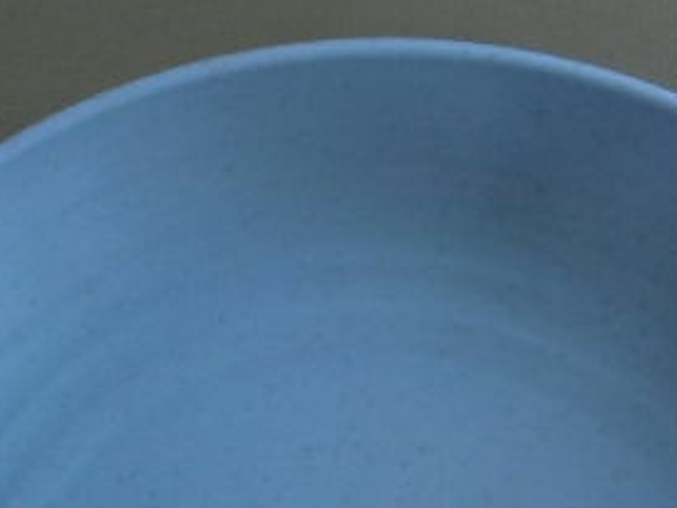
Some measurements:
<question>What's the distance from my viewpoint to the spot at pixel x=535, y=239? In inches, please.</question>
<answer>7.4</answer>
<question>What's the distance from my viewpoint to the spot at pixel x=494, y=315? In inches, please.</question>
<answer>7.5</answer>
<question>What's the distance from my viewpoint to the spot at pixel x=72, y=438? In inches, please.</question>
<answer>7.5</answer>
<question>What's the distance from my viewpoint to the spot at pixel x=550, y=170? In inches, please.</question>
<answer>7.1</answer>
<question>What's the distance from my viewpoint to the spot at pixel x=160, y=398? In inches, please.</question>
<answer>7.6</answer>
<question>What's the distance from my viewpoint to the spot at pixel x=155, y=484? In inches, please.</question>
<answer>7.6</answer>
